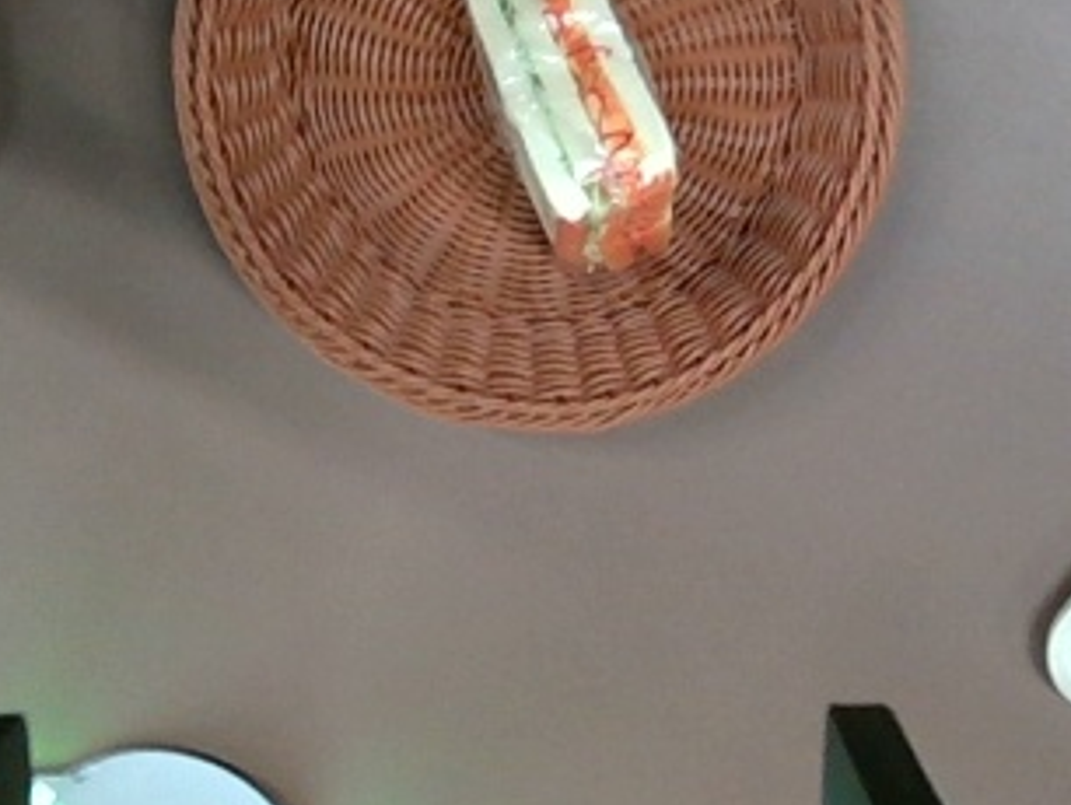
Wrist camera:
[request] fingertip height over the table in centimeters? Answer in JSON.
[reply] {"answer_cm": 45.6}
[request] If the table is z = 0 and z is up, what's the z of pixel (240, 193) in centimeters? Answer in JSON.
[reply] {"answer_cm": 5.4}
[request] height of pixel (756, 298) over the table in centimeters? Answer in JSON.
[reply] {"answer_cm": 4.1}
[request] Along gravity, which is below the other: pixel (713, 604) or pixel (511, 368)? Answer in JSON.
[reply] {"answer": "pixel (713, 604)"}
